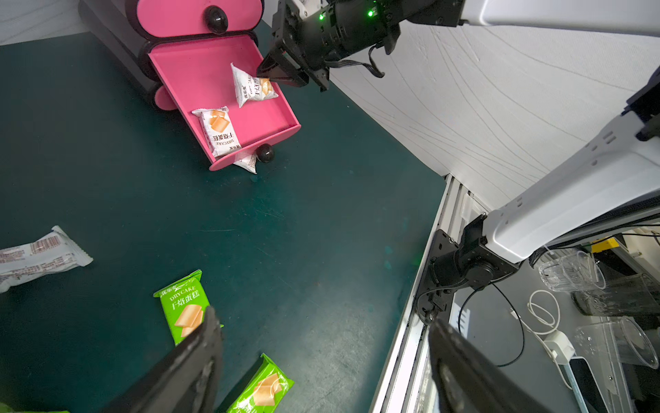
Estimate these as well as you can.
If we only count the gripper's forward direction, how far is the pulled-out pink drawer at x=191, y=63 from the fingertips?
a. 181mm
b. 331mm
b. 331mm

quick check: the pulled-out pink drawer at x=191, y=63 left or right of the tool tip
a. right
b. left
b. left

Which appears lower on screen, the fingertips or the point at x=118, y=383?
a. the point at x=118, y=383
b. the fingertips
a. the point at x=118, y=383

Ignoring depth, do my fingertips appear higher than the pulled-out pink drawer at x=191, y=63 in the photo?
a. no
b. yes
a. no

